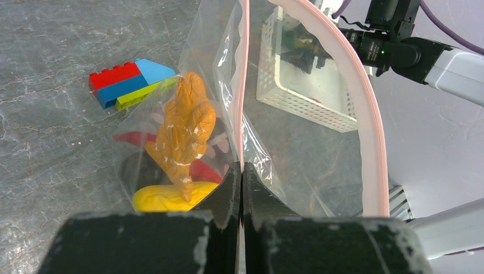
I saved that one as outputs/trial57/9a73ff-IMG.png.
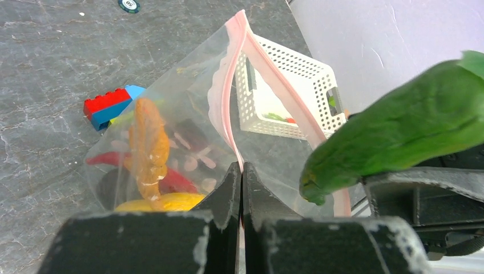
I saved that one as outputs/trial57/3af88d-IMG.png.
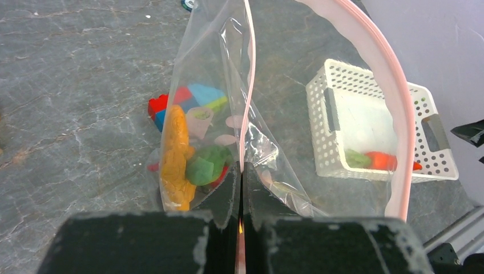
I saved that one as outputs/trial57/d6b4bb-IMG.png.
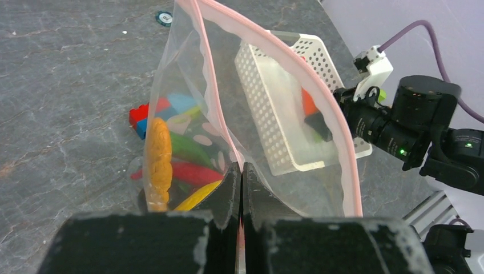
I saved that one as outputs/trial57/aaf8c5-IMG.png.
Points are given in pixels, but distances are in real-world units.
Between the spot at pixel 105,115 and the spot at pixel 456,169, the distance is 49.4 centimeters.
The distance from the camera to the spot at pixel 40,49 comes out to 38.2 centimeters.
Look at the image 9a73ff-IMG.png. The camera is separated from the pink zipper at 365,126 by 14.8 centimeters.
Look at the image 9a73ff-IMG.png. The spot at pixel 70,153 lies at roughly 31.3 centimeters from the camera.
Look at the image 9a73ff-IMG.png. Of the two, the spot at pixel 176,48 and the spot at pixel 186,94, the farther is the spot at pixel 176,48.
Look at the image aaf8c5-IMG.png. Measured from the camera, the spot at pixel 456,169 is 30.4 centimeters away.
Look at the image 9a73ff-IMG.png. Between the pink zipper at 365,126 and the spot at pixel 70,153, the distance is 34.0 centimeters.
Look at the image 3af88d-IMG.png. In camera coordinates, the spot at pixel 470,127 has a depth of 8.7 centimeters.
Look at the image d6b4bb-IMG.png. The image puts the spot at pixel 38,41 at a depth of 34.8 centimeters.
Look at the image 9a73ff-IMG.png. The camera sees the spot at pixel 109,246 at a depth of 3.1 centimeters.
